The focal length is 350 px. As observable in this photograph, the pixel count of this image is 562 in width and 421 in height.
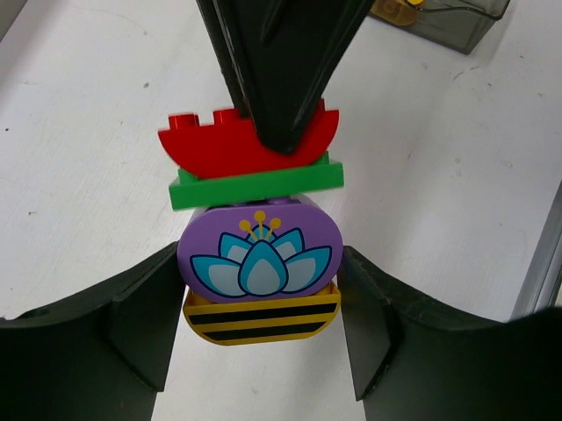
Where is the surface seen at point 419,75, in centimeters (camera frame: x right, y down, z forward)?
(17.0, -16.2, 40.2)

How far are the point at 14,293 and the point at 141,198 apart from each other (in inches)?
7.09

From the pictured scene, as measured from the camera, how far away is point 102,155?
412mm

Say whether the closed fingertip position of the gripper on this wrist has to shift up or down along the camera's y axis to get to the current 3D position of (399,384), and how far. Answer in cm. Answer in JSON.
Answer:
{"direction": "down", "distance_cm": 2.1}

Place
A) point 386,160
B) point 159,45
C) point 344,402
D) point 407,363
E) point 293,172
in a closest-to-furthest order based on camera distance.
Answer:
point 407,363 < point 293,172 < point 344,402 < point 386,160 < point 159,45

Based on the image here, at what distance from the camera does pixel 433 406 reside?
0.065 meters

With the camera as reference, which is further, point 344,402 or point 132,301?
point 344,402

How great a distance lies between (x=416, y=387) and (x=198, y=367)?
0.338 meters

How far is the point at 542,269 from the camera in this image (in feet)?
1.165

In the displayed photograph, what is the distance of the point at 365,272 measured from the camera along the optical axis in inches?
4.29

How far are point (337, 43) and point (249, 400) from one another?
350 millimetres

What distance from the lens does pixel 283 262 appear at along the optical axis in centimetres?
13.1

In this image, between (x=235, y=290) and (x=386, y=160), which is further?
(x=386, y=160)

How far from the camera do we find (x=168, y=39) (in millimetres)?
434

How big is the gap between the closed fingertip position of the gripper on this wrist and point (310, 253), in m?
0.026

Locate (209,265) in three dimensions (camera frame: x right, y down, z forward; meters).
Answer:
(-0.024, 0.019, 0.129)

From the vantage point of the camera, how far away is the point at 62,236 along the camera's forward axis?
0.397 metres

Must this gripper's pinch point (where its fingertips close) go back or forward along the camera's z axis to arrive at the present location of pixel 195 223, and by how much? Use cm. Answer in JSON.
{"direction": "back", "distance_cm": 2.5}

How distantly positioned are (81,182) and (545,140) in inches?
21.00

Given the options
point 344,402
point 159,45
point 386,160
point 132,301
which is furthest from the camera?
point 159,45

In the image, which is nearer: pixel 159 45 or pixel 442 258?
pixel 442 258

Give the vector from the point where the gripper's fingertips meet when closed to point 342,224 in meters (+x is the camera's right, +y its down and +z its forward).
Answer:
(0.080, -0.006, 0.228)

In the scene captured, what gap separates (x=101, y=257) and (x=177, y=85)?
0.224 metres

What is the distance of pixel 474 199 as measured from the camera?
0.372 meters

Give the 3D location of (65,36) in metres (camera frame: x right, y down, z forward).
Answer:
(-0.274, -0.233, 0.446)

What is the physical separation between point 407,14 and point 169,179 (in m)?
0.335

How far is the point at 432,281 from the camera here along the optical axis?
1.181ft
